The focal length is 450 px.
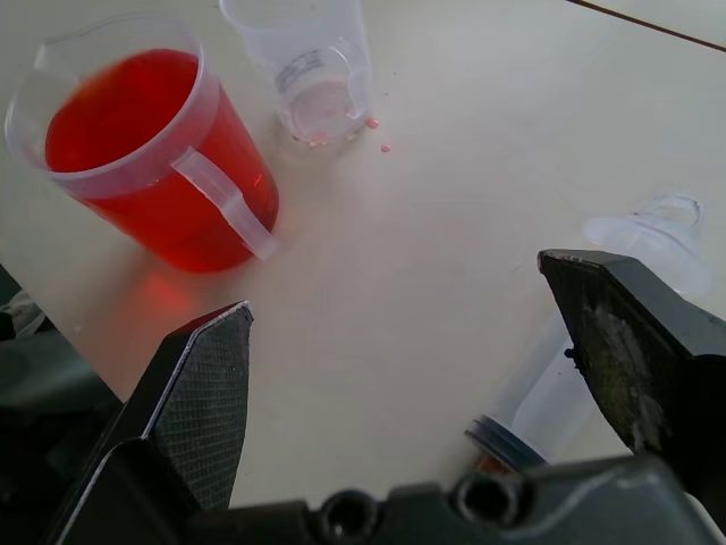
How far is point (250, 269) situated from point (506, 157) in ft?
0.509

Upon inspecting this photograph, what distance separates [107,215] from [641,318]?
0.640ft

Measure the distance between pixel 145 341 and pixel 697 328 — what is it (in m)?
0.239

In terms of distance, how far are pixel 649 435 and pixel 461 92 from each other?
9.73 inches

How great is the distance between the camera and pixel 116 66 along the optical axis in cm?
20.8

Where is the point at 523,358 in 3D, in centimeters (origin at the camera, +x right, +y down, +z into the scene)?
(7.6, 4.0, 20.5)

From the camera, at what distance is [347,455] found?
199 mm

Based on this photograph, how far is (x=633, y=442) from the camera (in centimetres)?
7.1

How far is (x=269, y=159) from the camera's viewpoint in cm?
27.2

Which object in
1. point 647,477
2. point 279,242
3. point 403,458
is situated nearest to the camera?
point 647,477

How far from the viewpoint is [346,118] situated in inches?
10.40

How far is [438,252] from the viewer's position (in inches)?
9.17

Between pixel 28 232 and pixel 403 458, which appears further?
pixel 28 232

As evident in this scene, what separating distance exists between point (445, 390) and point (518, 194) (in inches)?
4.39

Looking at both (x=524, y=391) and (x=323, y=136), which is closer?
(x=524, y=391)

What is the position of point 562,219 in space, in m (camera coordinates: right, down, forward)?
(0.105, -0.026, 0.230)

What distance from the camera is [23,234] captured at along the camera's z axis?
0.900 feet

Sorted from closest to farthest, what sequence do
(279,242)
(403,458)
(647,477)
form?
(647,477) → (403,458) → (279,242)

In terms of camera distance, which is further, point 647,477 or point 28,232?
point 28,232

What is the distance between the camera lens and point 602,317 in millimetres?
78

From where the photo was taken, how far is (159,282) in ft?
0.822

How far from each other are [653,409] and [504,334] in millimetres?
147

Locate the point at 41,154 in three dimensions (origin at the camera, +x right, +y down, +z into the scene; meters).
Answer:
(-0.131, -0.048, 0.183)
